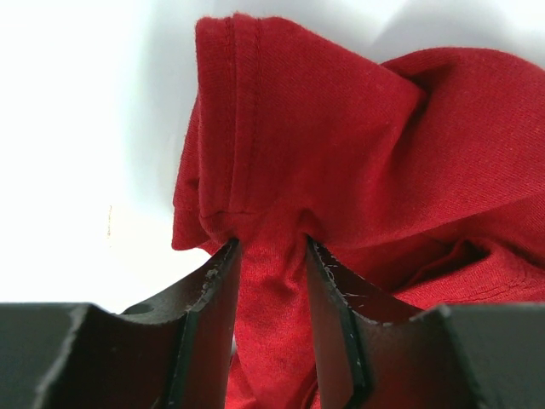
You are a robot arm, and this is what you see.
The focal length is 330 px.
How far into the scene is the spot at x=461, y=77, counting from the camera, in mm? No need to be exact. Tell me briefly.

Roughly 86 millimeters.

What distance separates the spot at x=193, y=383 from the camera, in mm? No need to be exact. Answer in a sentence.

It's 66 millimeters away.

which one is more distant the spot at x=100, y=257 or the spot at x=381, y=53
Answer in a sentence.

The spot at x=100, y=257 sits farther back.

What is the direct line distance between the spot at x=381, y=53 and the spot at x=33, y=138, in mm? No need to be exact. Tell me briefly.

~134 millimeters

